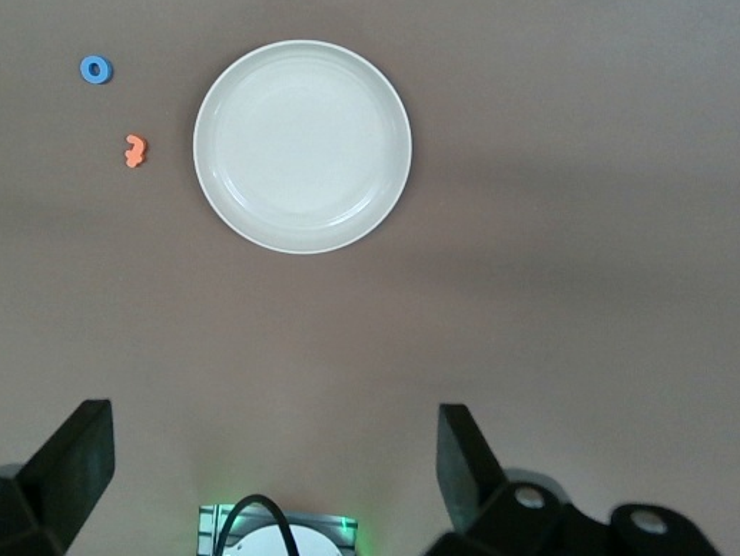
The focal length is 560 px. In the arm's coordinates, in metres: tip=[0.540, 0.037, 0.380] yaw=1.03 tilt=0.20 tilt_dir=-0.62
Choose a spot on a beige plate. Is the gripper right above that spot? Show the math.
Beige plate: at (304, 148)
Spot straight below the gripper: (307, 153)
Gap right in the image ≈ -0.003 m
Gap up in the image ≈ 0.005 m
Image right, in the arm's axes = (cos(yaw), sin(yaw)) = (cos(1.03), sin(1.03)) = (0.515, 0.857)
Image up, in the arm's axes = (-sin(yaw), cos(yaw)) = (-0.857, 0.515)
Move = gap right · image right + gap up · image up = -0.003 · (0.515, 0.857) + 0.005 · (-0.857, 0.515) = (-0.006, 0.000) m
Target = tip + move = (0.540, 0.037) + (-0.006, 0.000) = (0.534, 0.037) m
Distance to move = √((-0.006)² + 0.000²) = 0.006 m
Lined up (within 0.02 m)? 0.006 < 0.02, so yes
